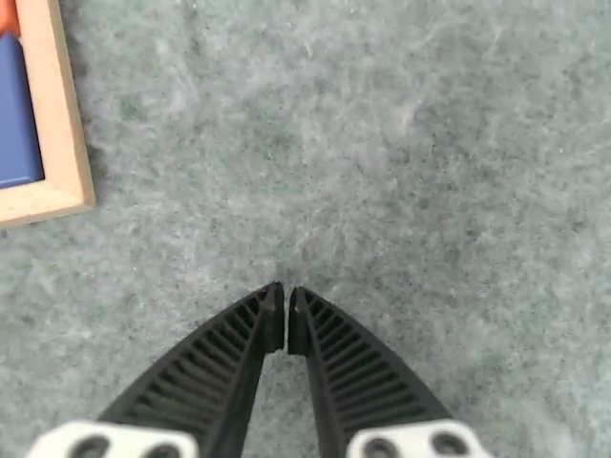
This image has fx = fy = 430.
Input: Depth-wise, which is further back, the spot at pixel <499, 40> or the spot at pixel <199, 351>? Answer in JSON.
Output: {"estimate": "spot at pixel <499, 40>"}
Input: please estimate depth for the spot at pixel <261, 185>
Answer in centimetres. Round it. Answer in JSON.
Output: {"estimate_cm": 15}
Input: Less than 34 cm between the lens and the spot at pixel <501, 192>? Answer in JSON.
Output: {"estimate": true}
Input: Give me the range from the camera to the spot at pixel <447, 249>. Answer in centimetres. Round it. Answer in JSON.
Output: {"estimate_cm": 15}
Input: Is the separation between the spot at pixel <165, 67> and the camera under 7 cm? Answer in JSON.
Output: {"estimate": false}
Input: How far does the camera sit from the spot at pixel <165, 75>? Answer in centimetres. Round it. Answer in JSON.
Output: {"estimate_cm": 15}
